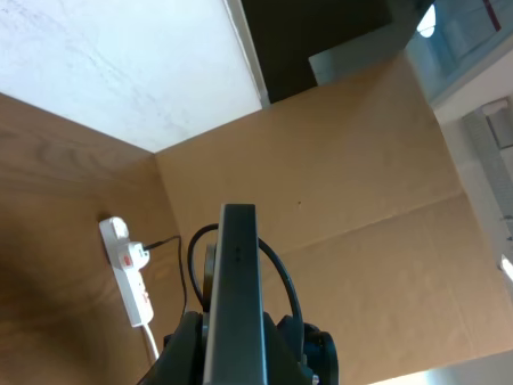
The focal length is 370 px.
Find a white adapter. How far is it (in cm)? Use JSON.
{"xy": [128, 255], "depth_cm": 67.0}
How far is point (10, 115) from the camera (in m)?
0.564
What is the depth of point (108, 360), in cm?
57.8
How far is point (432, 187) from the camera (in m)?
0.938
